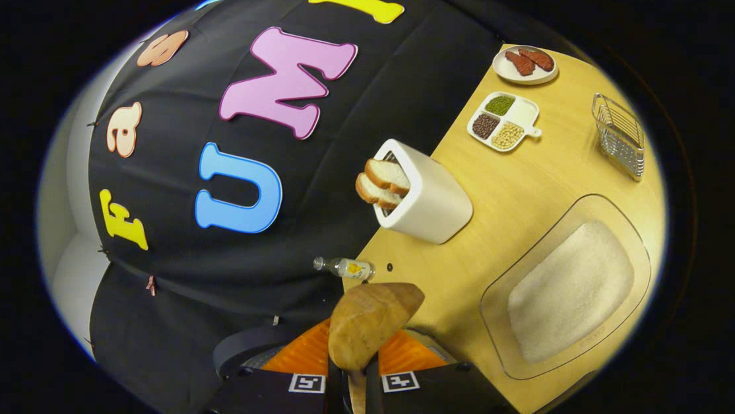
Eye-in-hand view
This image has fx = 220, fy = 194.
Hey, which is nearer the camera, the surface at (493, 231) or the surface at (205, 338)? the surface at (493, 231)
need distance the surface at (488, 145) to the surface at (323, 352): ~48.3 cm
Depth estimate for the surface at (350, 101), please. ~50.7 cm
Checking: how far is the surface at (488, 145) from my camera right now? ~39.1 cm
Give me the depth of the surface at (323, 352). ~8.0 cm
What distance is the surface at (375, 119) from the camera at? ~55.1 cm
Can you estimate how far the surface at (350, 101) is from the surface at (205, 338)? ~130.8 cm
